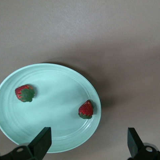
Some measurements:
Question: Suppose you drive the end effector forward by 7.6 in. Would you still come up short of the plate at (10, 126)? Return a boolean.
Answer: False

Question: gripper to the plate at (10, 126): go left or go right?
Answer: left

